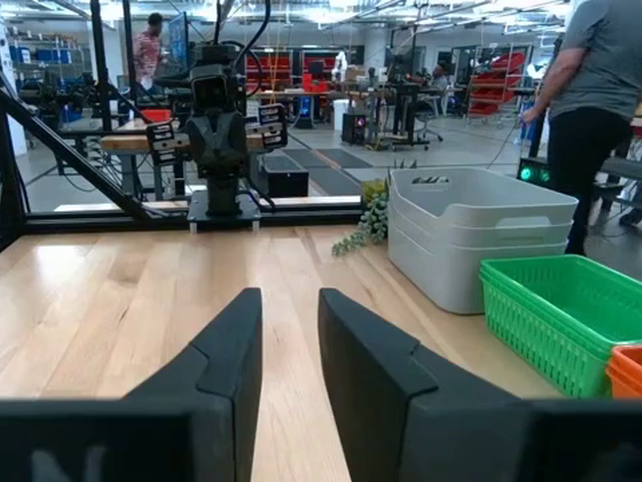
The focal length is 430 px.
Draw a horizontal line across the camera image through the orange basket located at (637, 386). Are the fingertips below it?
No.

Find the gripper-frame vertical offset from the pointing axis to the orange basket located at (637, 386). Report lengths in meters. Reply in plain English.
The up/down move of the end effector in its own frame that lines it up with the orange basket located at (637, 386) is 0.13 meters down.

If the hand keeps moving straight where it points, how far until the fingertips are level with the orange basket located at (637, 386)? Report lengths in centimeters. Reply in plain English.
In the pointing direction, the distance still to close between the jaws and the orange basket located at (637, 386) is 13 centimeters.

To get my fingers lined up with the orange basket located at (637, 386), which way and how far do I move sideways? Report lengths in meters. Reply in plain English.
The lateral offset of the orange basket located at (637, 386) from the gripper fingertips is 0.24 meters to the right.

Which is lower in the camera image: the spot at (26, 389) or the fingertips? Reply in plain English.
The spot at (26, 389) is lower in the camera image.

